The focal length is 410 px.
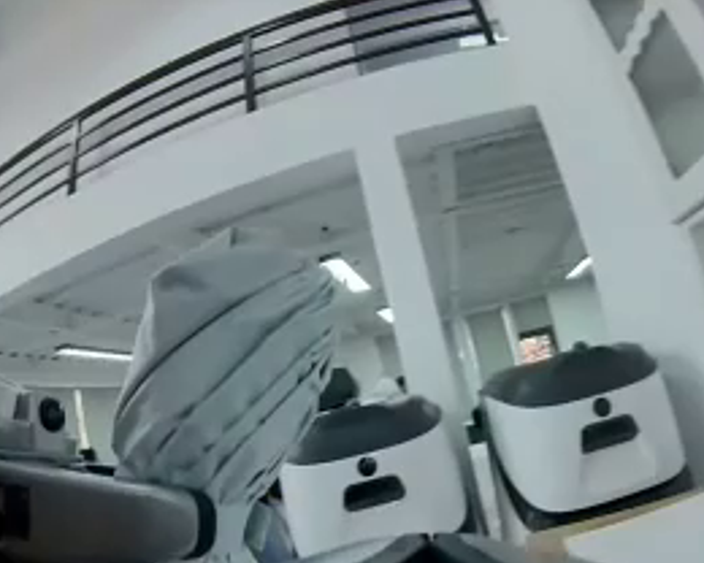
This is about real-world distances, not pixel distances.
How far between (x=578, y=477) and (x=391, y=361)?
18.511ft

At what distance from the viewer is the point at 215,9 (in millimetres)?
2976

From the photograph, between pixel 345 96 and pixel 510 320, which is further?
pixel 510 320

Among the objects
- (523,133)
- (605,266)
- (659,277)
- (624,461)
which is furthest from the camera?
(523,133)

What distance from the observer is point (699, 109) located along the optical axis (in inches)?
18.83

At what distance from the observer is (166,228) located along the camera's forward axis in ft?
8.891

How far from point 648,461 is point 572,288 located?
5.097 meters

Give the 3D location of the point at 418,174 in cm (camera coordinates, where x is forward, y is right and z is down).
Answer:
(266.7, 42.3, -71.6)

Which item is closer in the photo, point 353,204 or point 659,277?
point 659,277

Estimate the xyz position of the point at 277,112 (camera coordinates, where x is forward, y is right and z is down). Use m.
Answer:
(2.360, -0.450, -0.981)

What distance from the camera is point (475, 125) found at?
2.105 m

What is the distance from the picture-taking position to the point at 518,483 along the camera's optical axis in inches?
37.25

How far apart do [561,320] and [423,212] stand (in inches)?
130.41

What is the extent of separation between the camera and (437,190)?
9.483ft

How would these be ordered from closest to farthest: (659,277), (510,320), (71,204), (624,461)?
(624,461) < (659,277) < (71,204) < (510,320)

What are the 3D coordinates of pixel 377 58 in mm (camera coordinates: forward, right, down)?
(2517, 123, -1445)

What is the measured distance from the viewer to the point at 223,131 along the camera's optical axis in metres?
2.458

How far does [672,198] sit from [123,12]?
4.353 metres

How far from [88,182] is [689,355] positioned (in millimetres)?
3839

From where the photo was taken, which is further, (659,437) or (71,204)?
(71,204)

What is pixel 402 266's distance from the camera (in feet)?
6.281

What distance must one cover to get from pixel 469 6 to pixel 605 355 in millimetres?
2501

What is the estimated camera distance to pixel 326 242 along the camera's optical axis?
374.7 centimetres
